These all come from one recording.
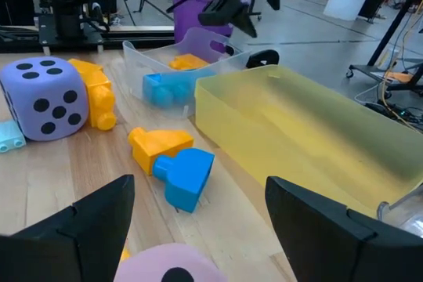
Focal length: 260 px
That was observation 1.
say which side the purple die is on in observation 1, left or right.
Left
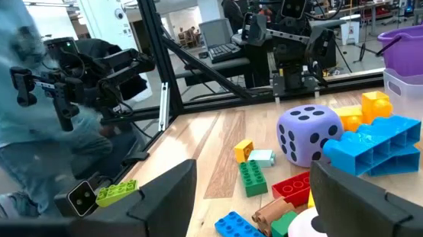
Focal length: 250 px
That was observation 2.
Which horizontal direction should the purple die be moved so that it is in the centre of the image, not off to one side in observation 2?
Left
